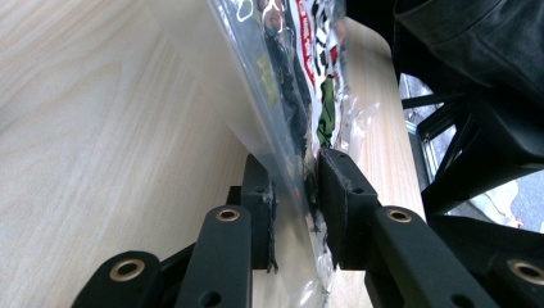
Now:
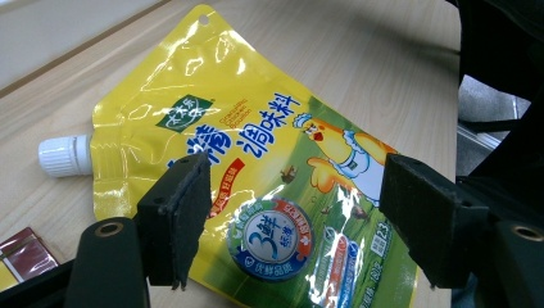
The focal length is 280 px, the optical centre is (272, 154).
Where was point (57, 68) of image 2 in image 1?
out of view
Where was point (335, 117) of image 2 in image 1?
out of view
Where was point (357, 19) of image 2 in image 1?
hidden
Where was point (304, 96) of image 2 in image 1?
out of view
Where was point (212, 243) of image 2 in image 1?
out of view
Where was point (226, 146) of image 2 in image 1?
out of view
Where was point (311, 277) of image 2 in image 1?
out of view
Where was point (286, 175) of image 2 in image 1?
out of view
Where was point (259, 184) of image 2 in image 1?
out of view
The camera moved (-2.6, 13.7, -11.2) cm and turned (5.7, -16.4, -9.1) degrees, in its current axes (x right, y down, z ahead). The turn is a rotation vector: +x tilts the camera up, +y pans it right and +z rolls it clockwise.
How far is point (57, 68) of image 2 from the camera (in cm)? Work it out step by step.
Same point in image 1: out of view, so can't triangulate
Depth by eye: about 18.4 cm
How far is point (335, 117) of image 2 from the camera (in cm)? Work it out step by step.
Same point in image 1: out of view, so can't triangulate
Depth by eye: about 19.6 cm
